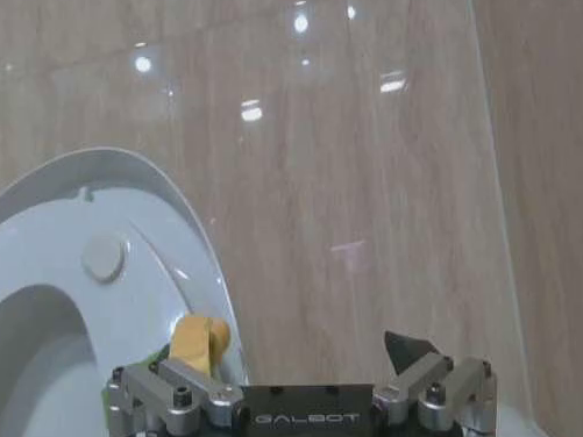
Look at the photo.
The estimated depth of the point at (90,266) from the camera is 28.1 cm.
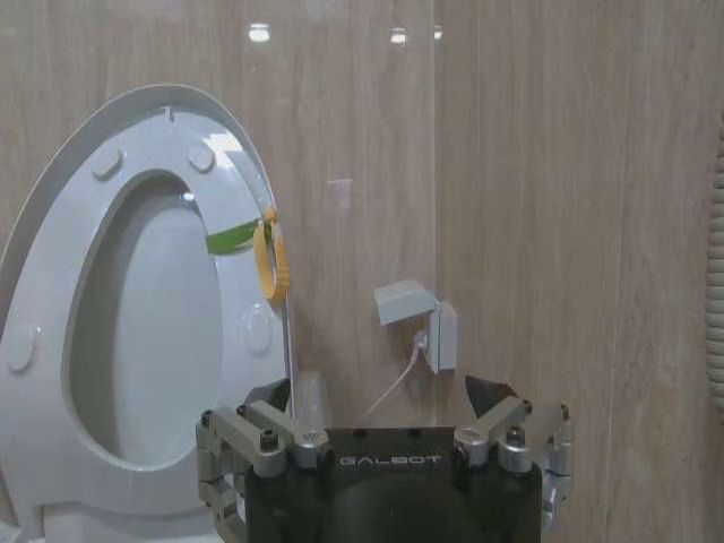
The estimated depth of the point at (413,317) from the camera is 78.1 cm.
